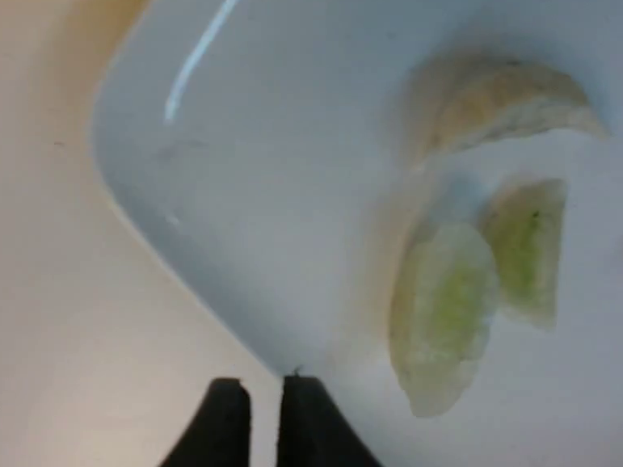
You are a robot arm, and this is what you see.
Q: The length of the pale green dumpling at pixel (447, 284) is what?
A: about 6.7cm
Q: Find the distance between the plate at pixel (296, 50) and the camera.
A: about 23.2cm
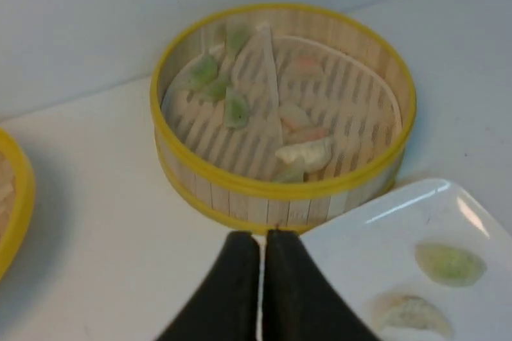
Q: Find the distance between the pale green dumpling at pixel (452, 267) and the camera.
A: about 51.4cm
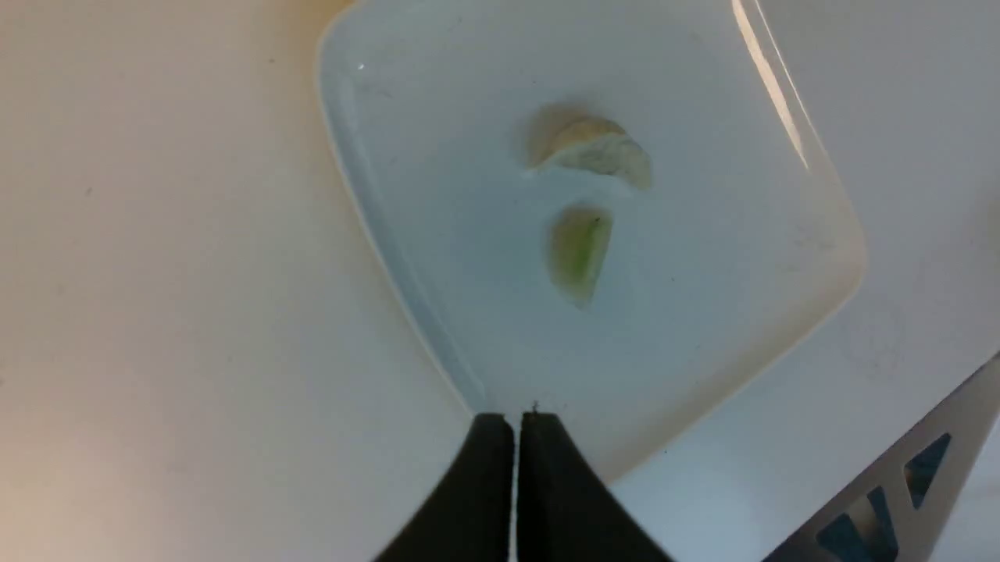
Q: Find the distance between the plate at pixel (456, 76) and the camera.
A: about 31.4cm
